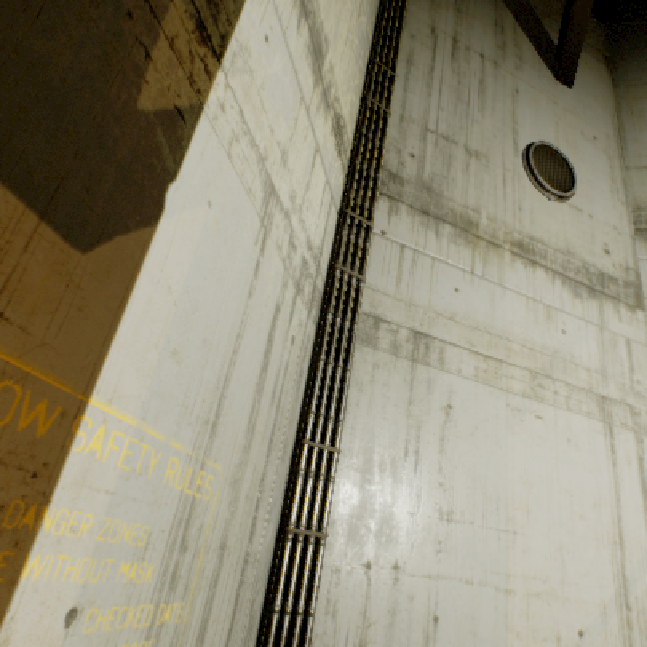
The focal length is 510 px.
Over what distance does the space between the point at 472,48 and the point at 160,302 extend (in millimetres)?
6020

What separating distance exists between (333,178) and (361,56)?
5.58 feet

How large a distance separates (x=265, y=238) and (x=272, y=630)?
229 cm

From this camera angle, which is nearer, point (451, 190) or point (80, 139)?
point (80, 139)

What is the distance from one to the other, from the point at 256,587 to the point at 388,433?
1422 mm

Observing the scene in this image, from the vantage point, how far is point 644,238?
6222 mm

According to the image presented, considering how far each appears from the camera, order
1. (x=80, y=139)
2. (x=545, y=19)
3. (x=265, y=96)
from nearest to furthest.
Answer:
1. (x=80, y=139)
2. (x=265, y=96)
3. (x=545, y=19)

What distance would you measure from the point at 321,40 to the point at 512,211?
284 centimetres

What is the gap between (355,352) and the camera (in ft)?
13.4

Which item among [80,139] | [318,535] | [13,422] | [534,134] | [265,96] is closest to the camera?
[13,422]

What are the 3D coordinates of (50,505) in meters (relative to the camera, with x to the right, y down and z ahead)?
(-0.75, 0.51, 1.54)

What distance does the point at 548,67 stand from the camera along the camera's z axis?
22.6 feet

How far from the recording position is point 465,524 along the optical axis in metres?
3.92

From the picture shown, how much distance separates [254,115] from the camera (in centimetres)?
270

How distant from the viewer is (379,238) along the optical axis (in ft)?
15.0

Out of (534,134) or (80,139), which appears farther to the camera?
(534,134)

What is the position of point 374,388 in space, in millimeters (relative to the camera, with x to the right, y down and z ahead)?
(426, 514, 4033)

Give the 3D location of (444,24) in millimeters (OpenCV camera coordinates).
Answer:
(1547, -3754, 6200)

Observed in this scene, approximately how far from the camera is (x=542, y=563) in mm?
4051

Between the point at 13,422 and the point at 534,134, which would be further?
the point at 534,134

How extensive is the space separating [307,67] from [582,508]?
429 cm

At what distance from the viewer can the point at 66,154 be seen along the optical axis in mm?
1516

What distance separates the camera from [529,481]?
4.28 meters
